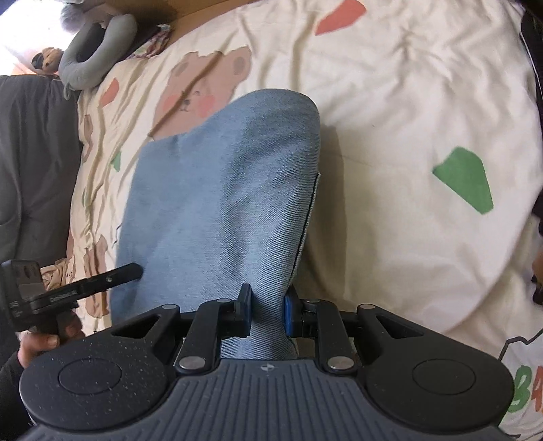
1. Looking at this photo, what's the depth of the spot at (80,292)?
0.196 metres
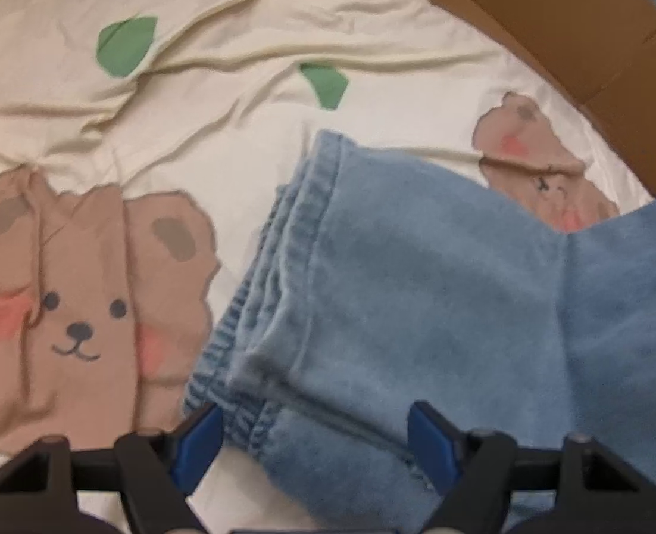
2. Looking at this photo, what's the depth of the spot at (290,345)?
0.165 metres
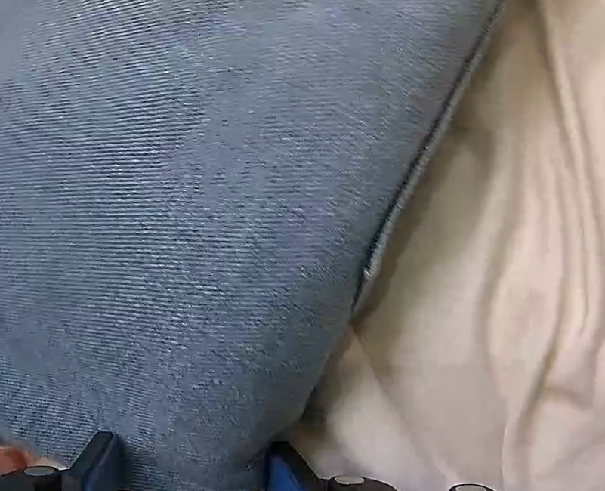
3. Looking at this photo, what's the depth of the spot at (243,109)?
0.120 metres
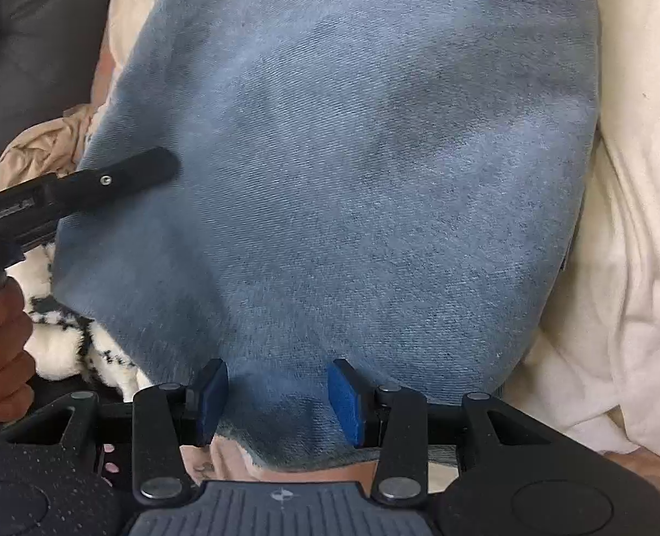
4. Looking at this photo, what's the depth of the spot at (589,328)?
0.155 metres
